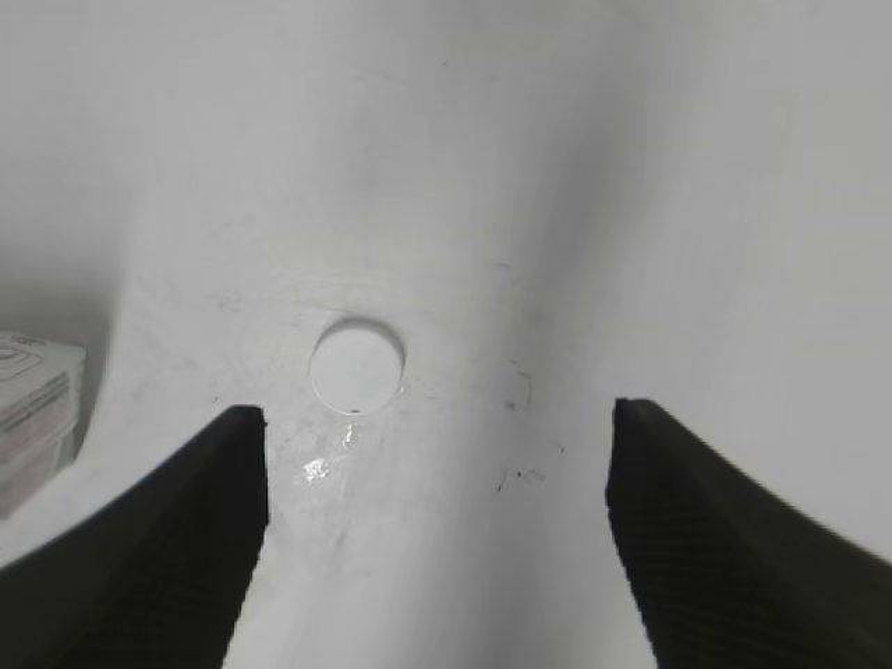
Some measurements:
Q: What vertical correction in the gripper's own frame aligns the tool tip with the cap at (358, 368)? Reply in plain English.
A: The up/down offset of the cap at (358, 368) from the tool axis, in gripper coordinates, is 7.3 centimeters down.
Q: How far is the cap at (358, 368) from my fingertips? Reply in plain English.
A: Right now, the cap at (358, 368) is 17.9 centimeters from the gripper tips.
